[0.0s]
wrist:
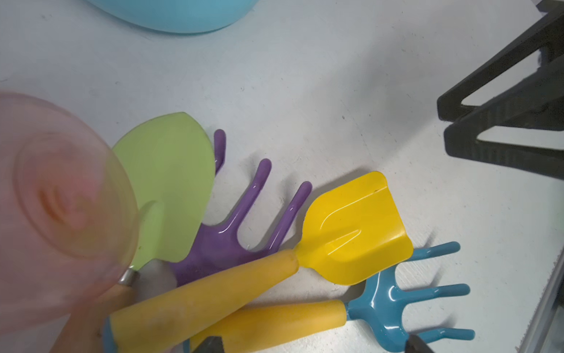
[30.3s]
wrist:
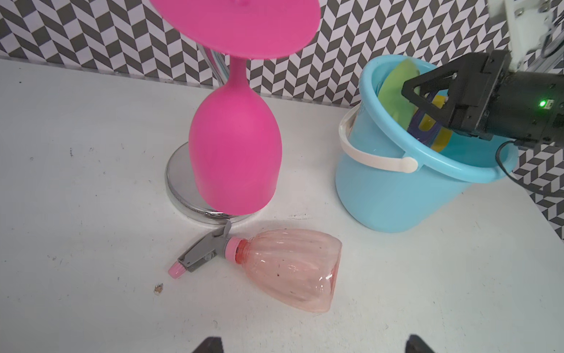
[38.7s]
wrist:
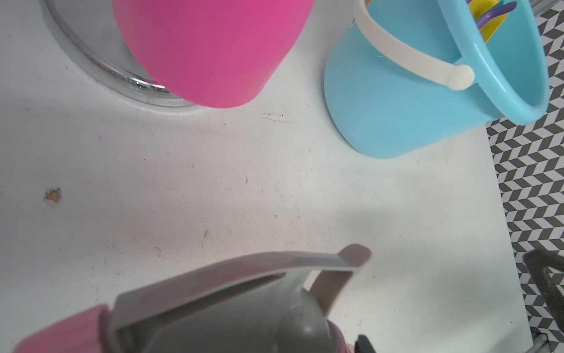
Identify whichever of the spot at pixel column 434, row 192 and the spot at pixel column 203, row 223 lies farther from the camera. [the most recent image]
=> spot at pixel column 434, row 192
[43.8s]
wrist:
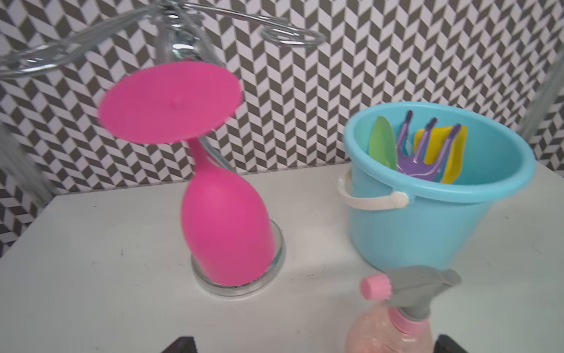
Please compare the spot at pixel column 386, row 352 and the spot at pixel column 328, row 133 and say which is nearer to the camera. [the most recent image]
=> spot at pixel column 386, row 352
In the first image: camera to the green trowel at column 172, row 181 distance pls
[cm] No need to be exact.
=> 16
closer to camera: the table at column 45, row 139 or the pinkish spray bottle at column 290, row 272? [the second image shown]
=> pinkish spray bottle
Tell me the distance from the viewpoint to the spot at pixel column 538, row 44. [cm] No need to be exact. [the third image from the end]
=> 24
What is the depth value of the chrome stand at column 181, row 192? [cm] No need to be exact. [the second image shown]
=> 35
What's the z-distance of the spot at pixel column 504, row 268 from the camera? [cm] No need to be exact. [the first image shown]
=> 23
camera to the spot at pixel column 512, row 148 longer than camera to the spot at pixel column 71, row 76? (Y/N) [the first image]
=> N
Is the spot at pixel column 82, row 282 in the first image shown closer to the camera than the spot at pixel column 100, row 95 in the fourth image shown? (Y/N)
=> Y
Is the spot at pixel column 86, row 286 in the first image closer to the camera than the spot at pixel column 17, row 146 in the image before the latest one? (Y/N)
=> Y
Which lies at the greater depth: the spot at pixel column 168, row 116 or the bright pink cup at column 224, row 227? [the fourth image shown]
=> bright pink cup at column 224, row 227
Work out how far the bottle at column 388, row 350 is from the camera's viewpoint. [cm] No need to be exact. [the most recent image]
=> 19
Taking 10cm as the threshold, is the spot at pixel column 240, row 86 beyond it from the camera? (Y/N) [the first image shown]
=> Y
